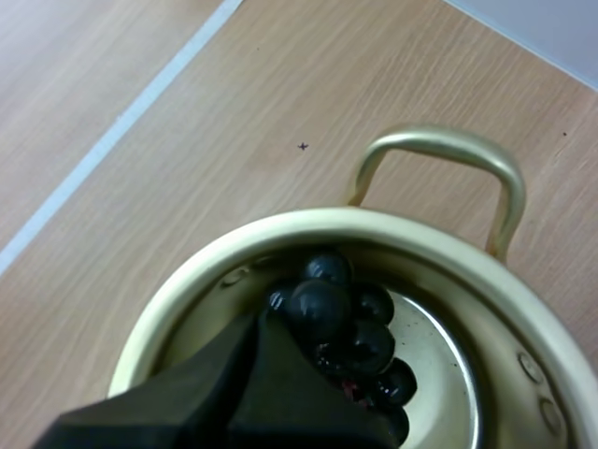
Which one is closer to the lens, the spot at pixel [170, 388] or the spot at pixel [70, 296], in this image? spot at pixel [170, 388]
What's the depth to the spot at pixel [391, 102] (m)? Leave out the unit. 0.203
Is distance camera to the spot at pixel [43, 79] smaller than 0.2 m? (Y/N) N
